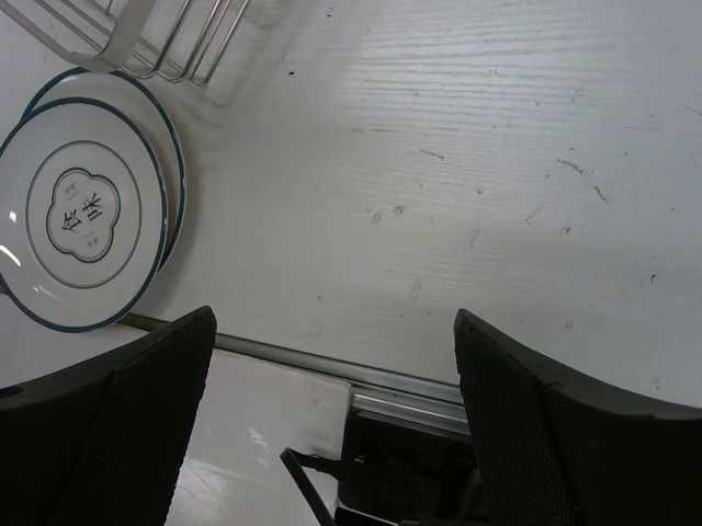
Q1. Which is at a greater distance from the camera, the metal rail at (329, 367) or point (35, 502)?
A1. The metal rail at (329, 367).

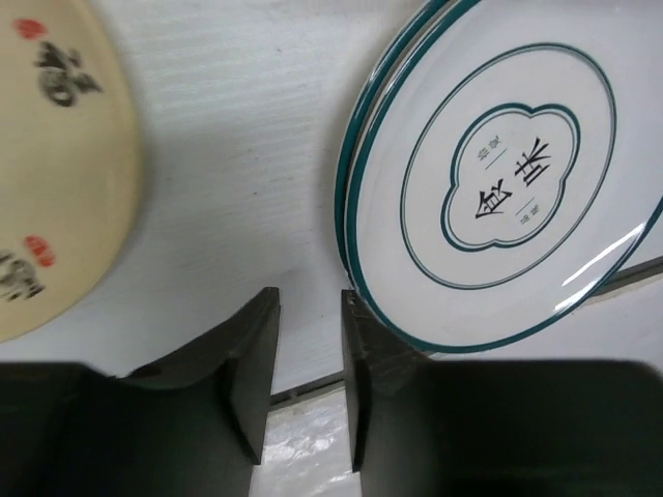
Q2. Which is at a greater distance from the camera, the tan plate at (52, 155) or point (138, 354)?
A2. Point (138, 354).

